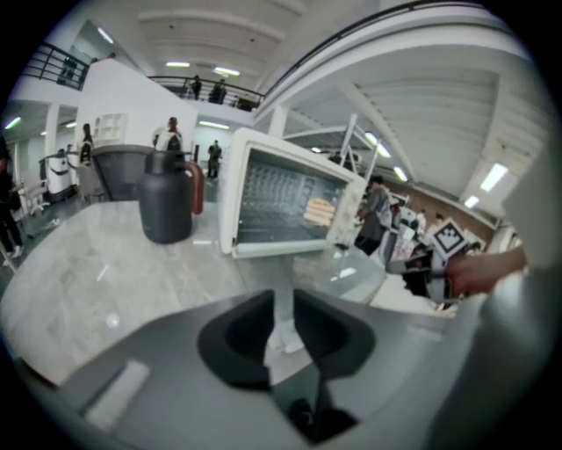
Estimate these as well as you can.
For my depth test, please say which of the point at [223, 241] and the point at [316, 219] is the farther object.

The point at [316, 219].

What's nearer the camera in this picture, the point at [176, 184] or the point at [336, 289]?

The point at [176, 184].

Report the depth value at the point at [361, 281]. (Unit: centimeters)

33.4 cm.

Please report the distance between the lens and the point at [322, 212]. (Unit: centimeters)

41.2 cm.

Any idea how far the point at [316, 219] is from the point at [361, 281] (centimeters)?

23.5 cm.

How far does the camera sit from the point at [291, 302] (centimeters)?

23.1 cm.

